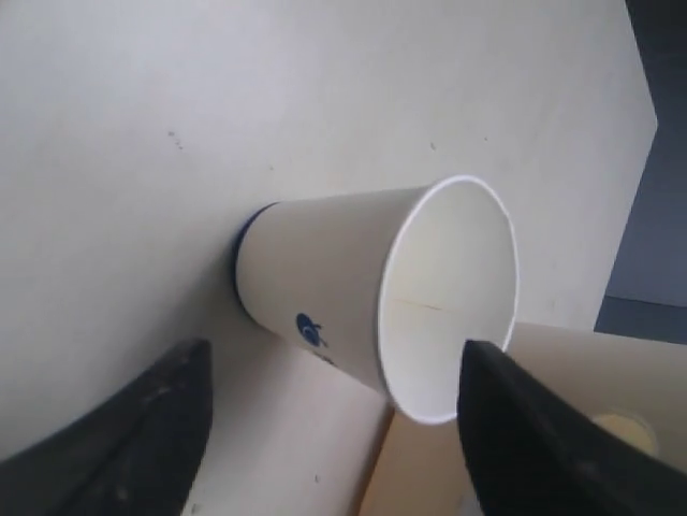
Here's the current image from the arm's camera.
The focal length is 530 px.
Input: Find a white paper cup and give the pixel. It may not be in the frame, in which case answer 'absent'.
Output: <334, 284>
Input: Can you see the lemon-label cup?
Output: No.
